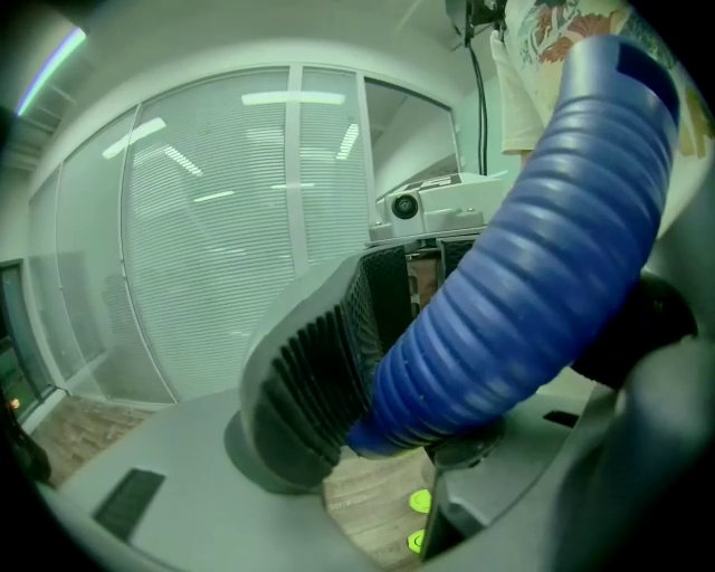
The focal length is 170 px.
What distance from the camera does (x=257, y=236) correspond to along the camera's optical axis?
85.7 cm

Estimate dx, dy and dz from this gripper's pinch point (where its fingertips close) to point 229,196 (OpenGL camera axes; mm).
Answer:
(-776, 563, -652)

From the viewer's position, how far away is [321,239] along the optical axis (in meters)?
1.00

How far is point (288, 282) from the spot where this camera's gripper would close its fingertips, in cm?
96.6

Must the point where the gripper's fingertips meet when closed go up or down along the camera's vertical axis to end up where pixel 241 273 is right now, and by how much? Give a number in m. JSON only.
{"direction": "up", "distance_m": 0.116}

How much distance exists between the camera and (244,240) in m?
0.84

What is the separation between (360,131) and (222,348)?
5.635 feet

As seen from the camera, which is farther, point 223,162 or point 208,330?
point 208,330

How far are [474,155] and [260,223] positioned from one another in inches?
70.51

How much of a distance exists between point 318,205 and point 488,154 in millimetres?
1449

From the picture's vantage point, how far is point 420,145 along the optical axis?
2.27m

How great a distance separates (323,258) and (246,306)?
56.0 centimetres

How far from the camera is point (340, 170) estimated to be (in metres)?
0.94

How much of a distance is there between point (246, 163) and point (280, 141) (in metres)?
0.25

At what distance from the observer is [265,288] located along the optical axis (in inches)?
36.31

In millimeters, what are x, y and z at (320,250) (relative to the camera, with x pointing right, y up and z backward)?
(-259, 204, -1007)

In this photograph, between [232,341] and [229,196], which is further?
[232,341]

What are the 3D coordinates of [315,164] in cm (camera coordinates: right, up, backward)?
(-28.5, 72.9, -88.6)

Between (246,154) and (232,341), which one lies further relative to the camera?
(232,341)

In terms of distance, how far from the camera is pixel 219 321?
33.51 inches

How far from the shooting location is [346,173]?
96.3 centimetres

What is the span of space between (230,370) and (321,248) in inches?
41.49

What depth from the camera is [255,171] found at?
777 millimetres

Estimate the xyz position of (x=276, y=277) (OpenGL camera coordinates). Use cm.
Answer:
(-50.7, 3.7, -93.4)
